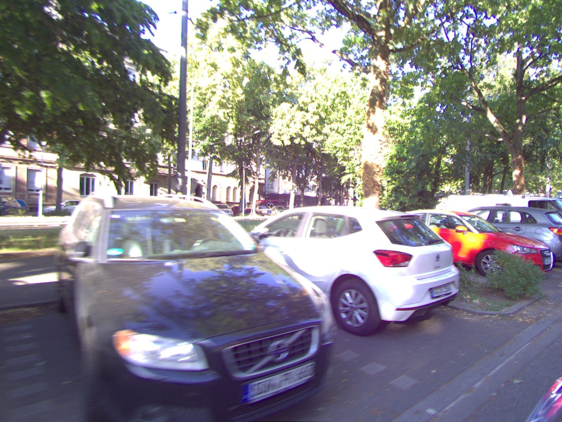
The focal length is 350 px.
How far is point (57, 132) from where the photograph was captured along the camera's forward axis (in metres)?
10.5

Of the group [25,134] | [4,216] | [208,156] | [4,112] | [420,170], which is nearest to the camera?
[4,112]

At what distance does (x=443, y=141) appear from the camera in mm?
19376

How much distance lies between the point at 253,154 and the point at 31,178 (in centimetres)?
2070

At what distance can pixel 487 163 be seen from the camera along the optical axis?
1034 inches

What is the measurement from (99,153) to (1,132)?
2177 millimetres

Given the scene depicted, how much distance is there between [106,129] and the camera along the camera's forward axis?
9.89 meters

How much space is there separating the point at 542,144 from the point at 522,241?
20673 millimetres

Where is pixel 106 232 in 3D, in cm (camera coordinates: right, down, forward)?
(-153, 18, 309)

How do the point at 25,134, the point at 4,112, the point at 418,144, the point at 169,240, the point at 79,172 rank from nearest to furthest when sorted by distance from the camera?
the point at 169,240, the point at 4,112, the point at 25,134, the point at 418,144, the point at 79,172

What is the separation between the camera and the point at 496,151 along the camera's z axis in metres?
24.7

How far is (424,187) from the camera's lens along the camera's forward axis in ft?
76.4

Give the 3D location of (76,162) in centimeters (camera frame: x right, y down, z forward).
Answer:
(-651, -149, 1124)

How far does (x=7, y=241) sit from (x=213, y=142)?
2088cm

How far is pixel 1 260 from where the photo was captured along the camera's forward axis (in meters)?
7.01

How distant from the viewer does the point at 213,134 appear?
92.7 ft

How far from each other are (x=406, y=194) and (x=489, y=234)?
21833 millimetres

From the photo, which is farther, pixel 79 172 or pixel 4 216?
pixel 79 172

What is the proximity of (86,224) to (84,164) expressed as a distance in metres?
8.15

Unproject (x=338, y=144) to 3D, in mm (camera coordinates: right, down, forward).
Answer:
(4872, -5439, 29282)

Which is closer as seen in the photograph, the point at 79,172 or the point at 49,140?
the point at 49,140

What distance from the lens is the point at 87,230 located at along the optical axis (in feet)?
15.0
